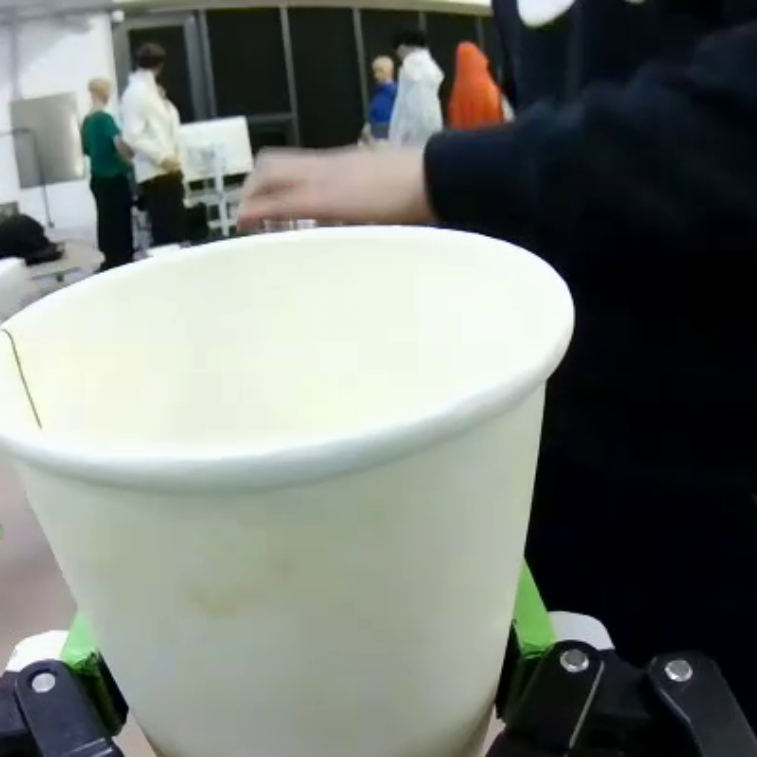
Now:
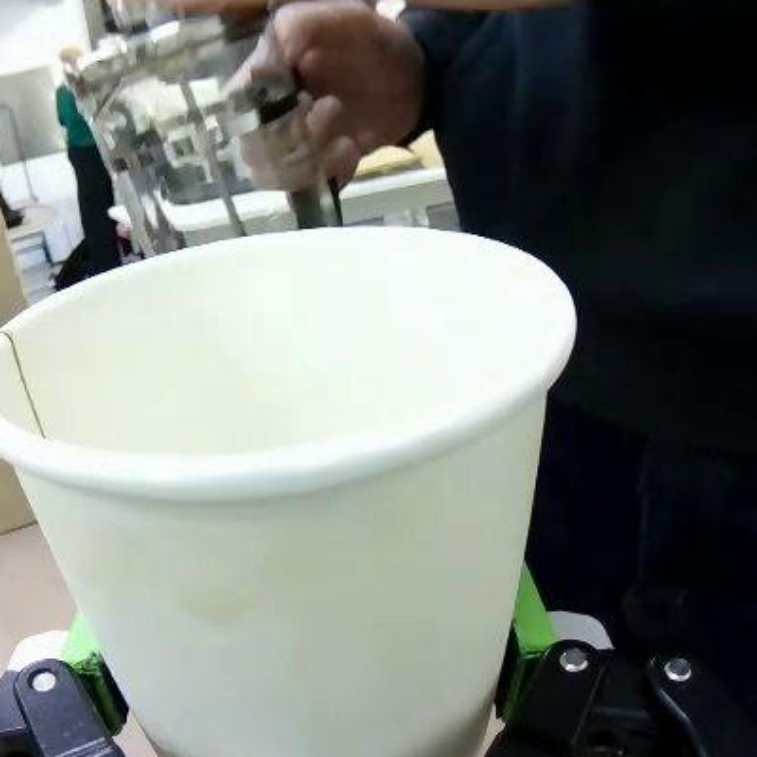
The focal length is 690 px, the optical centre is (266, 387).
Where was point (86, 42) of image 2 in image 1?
[111, 72]
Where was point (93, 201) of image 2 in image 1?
[112, 232]
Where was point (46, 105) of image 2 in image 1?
[68, 131]
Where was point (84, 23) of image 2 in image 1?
[110, 53]
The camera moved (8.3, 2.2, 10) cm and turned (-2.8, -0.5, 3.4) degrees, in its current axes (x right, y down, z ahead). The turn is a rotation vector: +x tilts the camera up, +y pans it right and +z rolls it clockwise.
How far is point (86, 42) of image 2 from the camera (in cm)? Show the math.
Same point in image 1: (111, 72)
Lens distortion: too large to triangulate
Estimated depth ≈ 559.4 cm
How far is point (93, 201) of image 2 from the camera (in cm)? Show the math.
Same point in image 1: (112, 232)
Lens distortion: too large to triangulate
Estimated depth ≈ 444.6 cm
